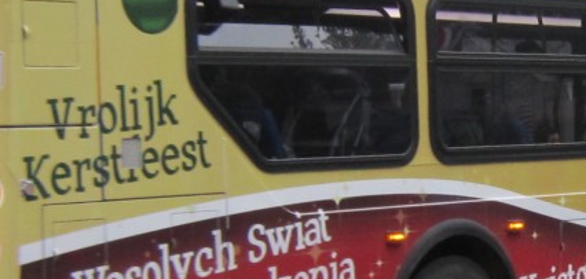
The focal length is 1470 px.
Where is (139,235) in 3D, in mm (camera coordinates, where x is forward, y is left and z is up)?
(6471, 660, -415)

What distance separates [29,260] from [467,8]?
3104mm

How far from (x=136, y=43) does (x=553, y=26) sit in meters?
3.07

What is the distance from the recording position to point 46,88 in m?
6.17

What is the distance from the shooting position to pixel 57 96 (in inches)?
245

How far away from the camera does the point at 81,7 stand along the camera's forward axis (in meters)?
6.32

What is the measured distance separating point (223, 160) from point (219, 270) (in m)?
0.50

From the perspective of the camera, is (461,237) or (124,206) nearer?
(124,206)

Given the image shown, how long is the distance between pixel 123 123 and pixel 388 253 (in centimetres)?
179

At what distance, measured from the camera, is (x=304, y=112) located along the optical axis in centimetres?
722

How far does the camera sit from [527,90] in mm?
8381

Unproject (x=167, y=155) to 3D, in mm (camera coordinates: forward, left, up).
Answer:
(6598, 554, -72)

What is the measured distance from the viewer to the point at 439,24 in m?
7.92

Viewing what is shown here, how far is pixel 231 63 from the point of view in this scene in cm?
689

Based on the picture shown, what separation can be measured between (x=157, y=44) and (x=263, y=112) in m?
0.71

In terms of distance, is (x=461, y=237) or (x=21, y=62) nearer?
(x=21, y=62)

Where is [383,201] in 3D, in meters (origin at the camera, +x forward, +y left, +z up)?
(7.55, -0.46, -0.32)

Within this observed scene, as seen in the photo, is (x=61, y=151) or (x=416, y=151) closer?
(x=61, y=151)

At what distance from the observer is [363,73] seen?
7.48 metres

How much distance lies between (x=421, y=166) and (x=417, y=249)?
435mm

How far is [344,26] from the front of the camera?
7418 mm
